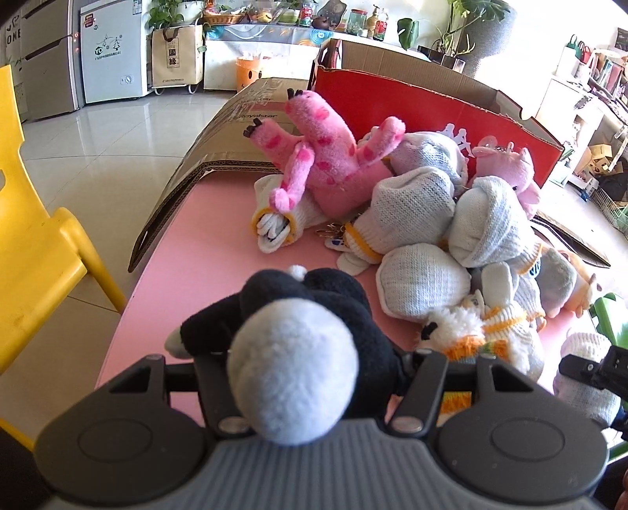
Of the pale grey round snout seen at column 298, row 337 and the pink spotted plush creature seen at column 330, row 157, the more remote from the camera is the pink spotted plush creature.
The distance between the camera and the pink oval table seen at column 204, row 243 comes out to 0.27 meters.
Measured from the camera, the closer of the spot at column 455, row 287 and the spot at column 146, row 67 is the spot at column 455, row 287.
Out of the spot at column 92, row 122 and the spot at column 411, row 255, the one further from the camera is the spot at column 92, row 122.
